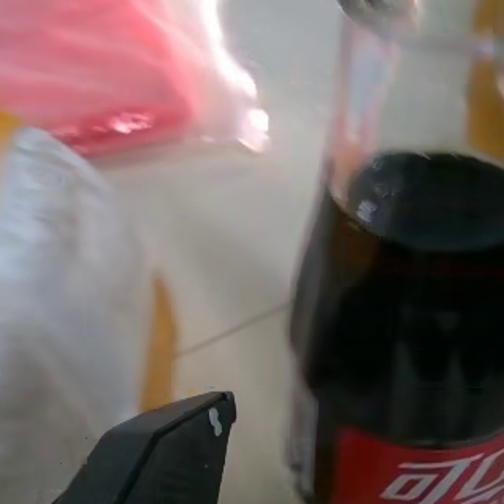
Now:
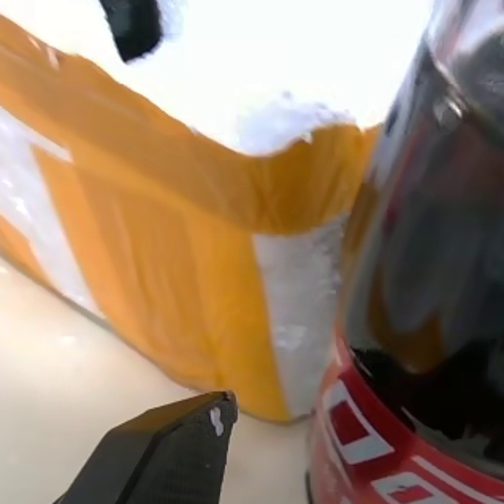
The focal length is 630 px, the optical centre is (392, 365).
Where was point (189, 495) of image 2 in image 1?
on the gripper
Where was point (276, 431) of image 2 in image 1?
out of view
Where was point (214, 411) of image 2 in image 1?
on the gripper
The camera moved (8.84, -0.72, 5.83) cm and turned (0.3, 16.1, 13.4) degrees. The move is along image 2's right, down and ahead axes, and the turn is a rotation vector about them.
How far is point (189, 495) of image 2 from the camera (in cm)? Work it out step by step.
In image 1: it moves with the camera, so can't triangulate
Depth: about 8.1 cm
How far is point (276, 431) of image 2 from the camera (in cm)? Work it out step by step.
In image 1: out of view, so can't triangulate
Depth: about 17.5 cm
